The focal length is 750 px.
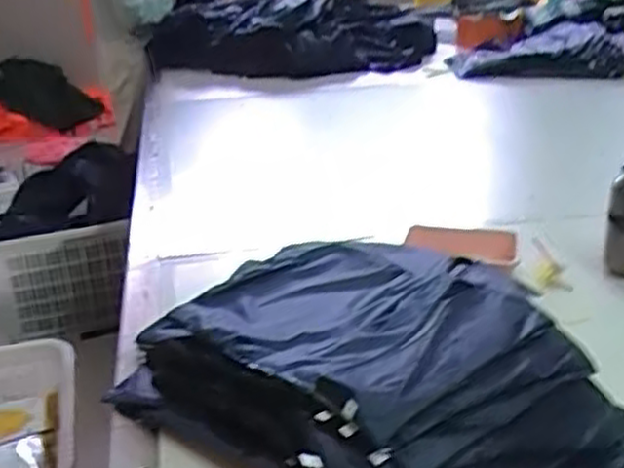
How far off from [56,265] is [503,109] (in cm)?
153.3

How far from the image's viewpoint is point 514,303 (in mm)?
785

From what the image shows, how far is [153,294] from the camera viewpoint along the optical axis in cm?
110.7

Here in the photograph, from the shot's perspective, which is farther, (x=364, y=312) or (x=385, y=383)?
(x=364, y=312)

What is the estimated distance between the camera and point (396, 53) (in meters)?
2.74

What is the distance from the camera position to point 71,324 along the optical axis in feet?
8.02

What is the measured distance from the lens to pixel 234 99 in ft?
7.78

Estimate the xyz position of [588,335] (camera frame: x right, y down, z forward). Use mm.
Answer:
(331, 122, 900)

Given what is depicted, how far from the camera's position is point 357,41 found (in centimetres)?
278.5

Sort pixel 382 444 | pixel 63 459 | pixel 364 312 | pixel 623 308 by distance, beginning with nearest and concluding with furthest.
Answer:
pixel 382 444 → pixel 364 312 → pixel 623 308 → pixel 63 459

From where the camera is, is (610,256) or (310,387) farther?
(610,256)

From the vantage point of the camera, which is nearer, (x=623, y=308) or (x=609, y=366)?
(x=609, y=366)

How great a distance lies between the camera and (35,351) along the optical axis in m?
1.72

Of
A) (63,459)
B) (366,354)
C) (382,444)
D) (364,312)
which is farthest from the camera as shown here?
(63,459)

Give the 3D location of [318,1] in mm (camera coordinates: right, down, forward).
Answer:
(24, -885, 2844)

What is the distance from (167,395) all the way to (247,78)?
74.35 inches

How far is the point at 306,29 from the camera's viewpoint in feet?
8.97

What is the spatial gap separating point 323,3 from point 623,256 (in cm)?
207.8

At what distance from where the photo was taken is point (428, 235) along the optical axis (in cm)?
108.9

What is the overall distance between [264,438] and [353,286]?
0.788 ft

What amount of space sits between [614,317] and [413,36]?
2.00 metres

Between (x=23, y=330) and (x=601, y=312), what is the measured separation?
2.00 meters

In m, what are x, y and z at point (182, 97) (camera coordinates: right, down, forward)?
(-0.380, -0.402, 2.193)
